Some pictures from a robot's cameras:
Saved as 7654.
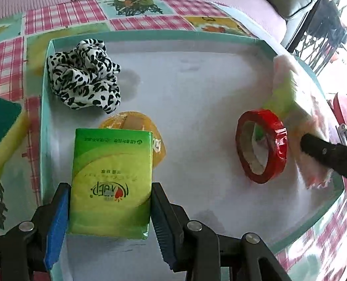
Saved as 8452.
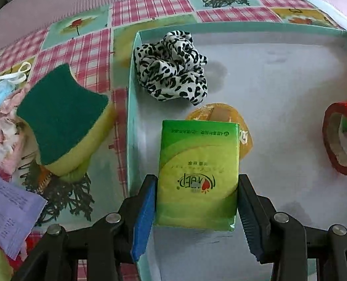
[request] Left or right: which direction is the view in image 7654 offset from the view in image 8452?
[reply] Right.
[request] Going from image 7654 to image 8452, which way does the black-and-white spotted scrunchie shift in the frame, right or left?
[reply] Right.
